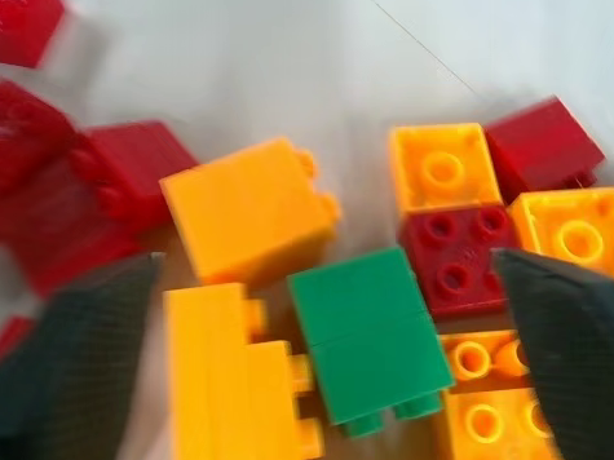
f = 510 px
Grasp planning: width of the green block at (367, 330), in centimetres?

Somewhere near 3.1 cm.

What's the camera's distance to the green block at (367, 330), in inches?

Around 4.9 in.

